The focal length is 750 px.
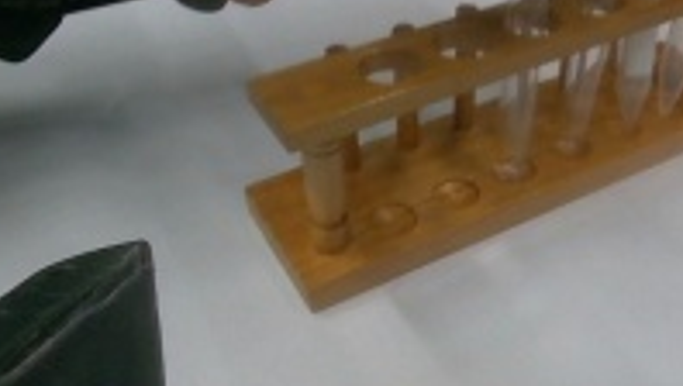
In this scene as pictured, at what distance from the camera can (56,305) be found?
0.252ft

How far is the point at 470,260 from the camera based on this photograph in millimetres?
303

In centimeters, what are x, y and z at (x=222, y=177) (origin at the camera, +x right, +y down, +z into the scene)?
(-5.3, -0.7, 35.7)

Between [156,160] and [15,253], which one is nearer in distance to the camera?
[15,253]

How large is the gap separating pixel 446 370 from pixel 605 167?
0.405ft

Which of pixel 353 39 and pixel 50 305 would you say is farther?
pixel 353 39

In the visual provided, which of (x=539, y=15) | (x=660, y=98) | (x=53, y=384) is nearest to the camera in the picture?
(x=53, y=384)

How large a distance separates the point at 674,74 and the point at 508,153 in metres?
0.091

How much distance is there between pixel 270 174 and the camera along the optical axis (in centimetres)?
35.7

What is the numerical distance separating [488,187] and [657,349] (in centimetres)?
9.6

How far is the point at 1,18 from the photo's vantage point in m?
0.325

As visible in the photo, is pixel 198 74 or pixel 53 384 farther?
pixel 198 74

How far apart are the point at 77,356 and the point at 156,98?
0.350m

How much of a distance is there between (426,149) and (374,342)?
0.099 meters

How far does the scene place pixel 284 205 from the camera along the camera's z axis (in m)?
0.316

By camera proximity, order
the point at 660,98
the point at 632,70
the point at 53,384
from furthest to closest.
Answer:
the point at 660,98 > the point at 632,70 > the point at 53,384

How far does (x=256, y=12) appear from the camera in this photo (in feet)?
1.565

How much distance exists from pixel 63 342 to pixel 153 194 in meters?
0.285

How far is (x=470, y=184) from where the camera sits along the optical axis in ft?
1.039

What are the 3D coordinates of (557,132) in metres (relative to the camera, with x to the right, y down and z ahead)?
(0.099, -0.028, 0.335)

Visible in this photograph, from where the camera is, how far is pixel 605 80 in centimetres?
36.5

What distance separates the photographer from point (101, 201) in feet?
1.152

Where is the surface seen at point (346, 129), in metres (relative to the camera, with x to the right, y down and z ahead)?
(0.003, -0.020, 0.244)
